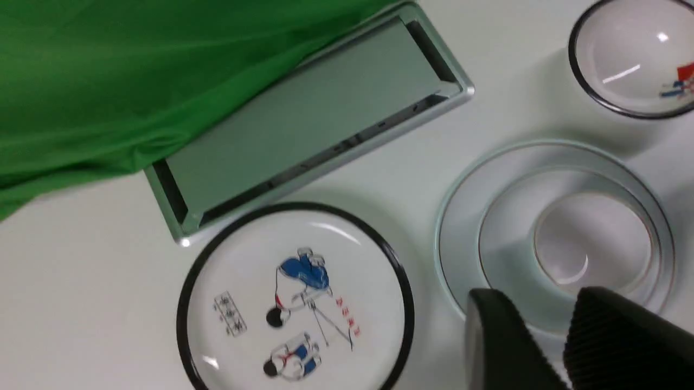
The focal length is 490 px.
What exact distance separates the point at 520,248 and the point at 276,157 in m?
0.217

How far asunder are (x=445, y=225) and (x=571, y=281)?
99mm

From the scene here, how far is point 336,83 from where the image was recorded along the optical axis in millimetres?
445

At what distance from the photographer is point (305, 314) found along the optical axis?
0.397m

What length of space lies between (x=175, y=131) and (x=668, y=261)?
41.4 cm

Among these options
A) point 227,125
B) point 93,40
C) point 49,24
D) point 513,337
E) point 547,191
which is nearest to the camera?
point 513,337

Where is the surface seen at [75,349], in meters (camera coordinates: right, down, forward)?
(-0.231, 0.125, 0.416)

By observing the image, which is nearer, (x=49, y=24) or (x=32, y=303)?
(x=49, y=24)

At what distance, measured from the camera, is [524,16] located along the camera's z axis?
44.7 centimetres

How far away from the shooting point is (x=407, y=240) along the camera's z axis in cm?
40.9

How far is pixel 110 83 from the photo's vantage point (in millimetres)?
386

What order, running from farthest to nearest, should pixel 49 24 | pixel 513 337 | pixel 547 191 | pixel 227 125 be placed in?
1. pixel 227 125
2. pixel 547 191
3. pixel 49 24
4. pixel 513 337

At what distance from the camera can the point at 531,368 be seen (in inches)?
3.36

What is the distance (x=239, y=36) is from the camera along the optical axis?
15.98 inches

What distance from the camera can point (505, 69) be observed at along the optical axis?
0.437 meters

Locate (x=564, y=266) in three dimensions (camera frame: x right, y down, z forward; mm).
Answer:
(145, 44, 331)

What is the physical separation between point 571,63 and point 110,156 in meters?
0.396

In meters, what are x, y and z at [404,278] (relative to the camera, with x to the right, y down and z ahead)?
(0.044, 0.060, 0.382)

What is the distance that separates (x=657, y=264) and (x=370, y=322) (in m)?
0.210

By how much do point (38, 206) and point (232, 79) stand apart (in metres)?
0.214

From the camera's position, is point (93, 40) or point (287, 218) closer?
point (93, 40)

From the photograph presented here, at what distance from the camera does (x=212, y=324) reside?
15.81 inches
